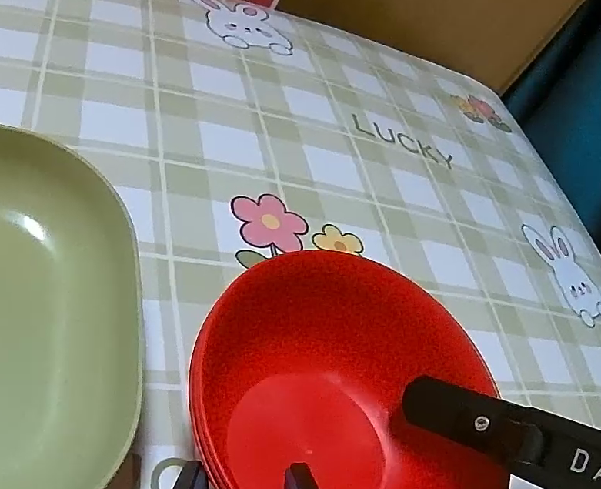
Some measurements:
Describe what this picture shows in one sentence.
A red bowl and a green dish sit on a green-and-white checked surface decorated with cartoon rabbits and flowers, with dark gripper parts at the bottom edge.

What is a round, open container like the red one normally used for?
Holding food

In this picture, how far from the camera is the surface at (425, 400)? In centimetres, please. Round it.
Around 20 centimeters.

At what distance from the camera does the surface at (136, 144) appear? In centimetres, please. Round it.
Around 28 centimeters.

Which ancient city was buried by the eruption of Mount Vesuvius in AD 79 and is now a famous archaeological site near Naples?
Pompeii was buried by the eruption of Mount Vesuvius.

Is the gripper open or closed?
Open

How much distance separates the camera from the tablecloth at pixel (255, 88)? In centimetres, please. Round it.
Around 37 centimeters.

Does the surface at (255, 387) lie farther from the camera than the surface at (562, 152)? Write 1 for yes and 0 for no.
0

